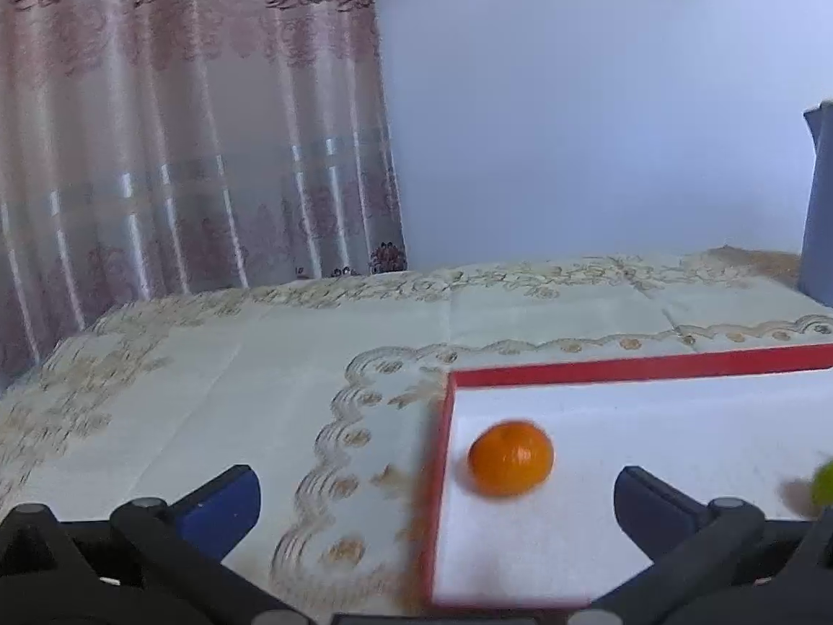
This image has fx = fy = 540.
In terms of width, is the small orange near (x=510, y=456) smaller than 100 mm? True or false?
True.
From the camera's view, to reach the small orange near (x=510, y=456), which way must the tray near (x=735, y=424) travel horizontally?
Left.
Which 3D move takes the cream embroidered cloth near (x=314, y=385) to the tray near (x=735, y=424), stated as camera left/right, up/down and forward/back distances? I need it in mm. No need to be exact.
Right 290 mm / down 19 mm / back 111 mm.
